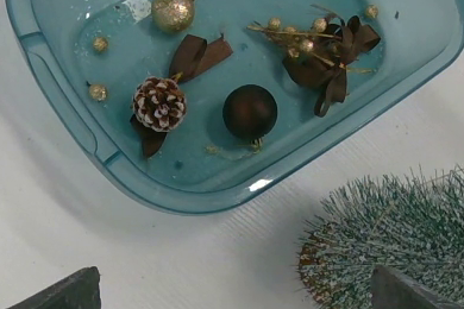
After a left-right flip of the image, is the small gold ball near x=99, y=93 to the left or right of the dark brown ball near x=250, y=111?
right
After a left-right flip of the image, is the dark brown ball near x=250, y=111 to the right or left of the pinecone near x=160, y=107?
left
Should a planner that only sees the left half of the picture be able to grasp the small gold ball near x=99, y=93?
yes
